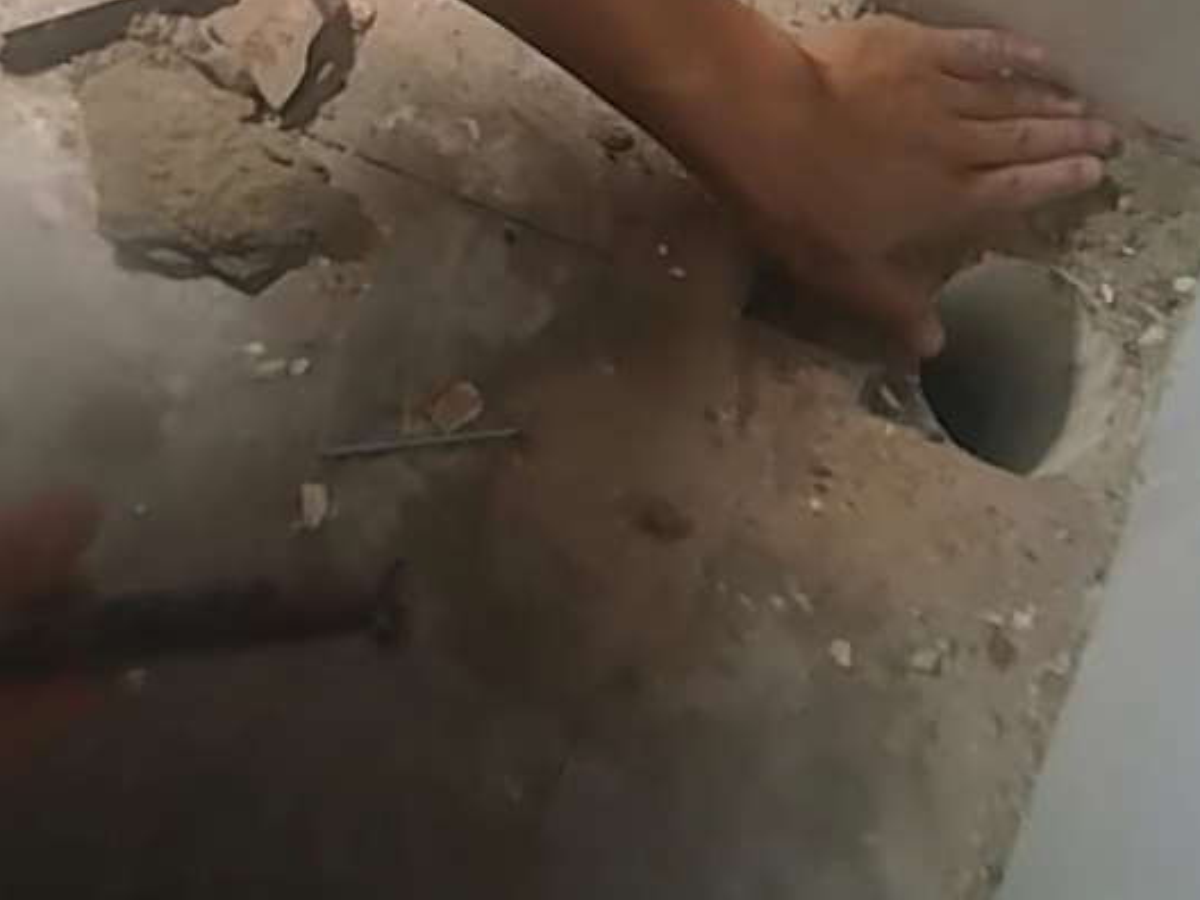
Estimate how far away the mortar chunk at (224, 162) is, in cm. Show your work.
Edge pixels: (81, 76), (362, 254)
Real size ≈ 12.5 cm
Apparent size = √((362 - 81)² + (254 - 76)²) = 333 px
Focal length ≈ 1290 px
Depth = focal length × real size / apparent size = 1290 × 12.5 / 333 = 48.4 cm
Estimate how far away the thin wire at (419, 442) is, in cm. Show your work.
Edge pixels: (318, 455), (520, 432)
Real size ≈ 7.4 cm
Apparent size = √((520 - 318)² + (455 - 432)²) = 203 px
Depth = focal length × real size / apparent size = 1290 × 7.4 / 203 = 47.0 cm
